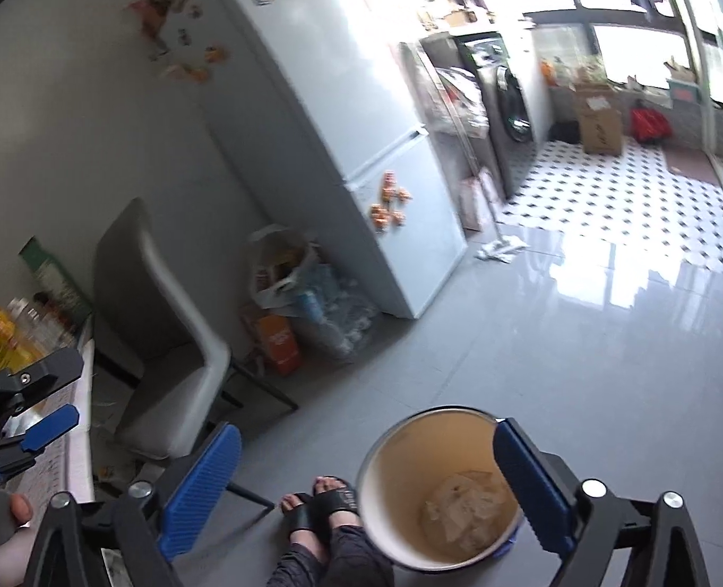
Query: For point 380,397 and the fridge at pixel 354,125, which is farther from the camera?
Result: point 380,397
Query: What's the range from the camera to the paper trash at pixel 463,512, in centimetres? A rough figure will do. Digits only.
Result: 47
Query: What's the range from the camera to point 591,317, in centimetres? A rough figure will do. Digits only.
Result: 87
